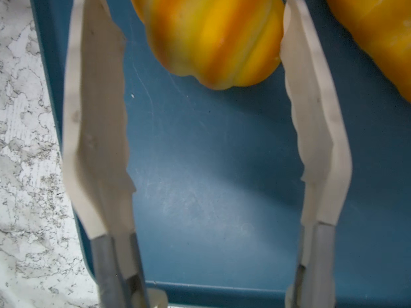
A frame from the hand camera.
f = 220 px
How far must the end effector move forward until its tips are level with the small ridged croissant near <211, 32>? roughly 2.0in
